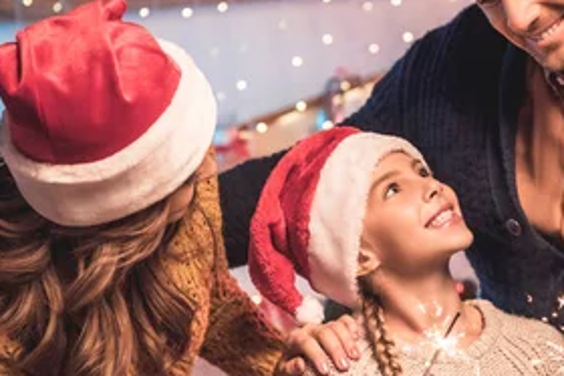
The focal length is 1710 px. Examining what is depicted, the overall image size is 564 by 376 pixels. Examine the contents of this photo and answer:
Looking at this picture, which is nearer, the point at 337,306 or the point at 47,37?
the point at 47,37

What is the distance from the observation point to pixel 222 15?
15.0ft

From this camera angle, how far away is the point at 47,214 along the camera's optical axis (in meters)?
1.92

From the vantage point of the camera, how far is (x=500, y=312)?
209 cm

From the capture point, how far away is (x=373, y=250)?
81.4 inches

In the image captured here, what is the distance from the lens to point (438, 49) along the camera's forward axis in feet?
7.74

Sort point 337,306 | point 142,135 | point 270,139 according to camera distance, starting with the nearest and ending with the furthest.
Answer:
point 142,135, point 337,306, point 270,139

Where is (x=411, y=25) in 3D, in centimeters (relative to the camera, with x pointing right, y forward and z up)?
(35, 463, 44)

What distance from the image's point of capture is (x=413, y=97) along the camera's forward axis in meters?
2.33

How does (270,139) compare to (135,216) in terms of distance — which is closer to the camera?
(135,216)

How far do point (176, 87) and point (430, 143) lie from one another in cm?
45

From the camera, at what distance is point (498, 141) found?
221cm

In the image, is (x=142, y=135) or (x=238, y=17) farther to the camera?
(x=238, y=17)

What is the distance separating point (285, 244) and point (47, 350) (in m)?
0.38

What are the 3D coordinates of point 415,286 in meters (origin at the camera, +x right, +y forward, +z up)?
(0.16, 2.05, -0.12)

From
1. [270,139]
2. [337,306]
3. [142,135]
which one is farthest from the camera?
[270,139]

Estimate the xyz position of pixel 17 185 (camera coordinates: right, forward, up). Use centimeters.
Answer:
(-31, 199, 0)

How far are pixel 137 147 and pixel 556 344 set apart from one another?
0.57 m

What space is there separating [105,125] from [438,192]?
423mm

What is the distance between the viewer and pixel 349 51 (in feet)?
15.1

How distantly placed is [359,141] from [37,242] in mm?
420

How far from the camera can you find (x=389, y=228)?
204 centimetres

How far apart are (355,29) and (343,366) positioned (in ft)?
8.92
